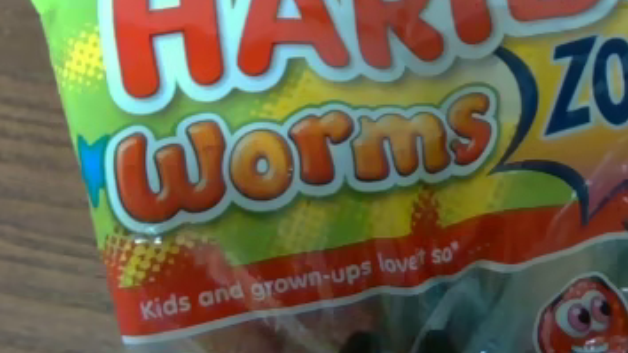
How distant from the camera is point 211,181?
0.299 feet

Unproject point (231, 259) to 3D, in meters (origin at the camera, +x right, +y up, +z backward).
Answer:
(-0.012, -0.013, -0.091)

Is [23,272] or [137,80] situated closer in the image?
[137,80]

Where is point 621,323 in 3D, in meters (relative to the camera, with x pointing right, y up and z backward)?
(0.047, -0.022, -0.082)

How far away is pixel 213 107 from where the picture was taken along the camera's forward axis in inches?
3.64

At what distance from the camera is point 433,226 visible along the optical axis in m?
0.088

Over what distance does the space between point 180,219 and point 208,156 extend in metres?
0.010

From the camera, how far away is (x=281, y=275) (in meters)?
0.090

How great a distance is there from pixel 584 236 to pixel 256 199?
0.051 metres

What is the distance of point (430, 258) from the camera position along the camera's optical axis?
3.47 inches

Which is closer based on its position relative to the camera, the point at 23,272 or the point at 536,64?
the point at 536,64

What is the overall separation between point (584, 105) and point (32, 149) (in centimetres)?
10.7

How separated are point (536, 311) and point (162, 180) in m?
0.060

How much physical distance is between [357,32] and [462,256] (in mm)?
39

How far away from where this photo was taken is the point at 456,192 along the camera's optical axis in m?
0.088

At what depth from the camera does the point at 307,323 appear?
9.0 cm

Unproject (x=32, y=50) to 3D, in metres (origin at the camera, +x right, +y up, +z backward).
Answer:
(-0.057, 0.026, -0.127)

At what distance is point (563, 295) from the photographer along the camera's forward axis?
84 millimetres

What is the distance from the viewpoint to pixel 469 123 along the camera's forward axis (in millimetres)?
88

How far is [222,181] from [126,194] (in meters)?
0.015

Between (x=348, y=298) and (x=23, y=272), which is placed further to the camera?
(x=23, y=272)
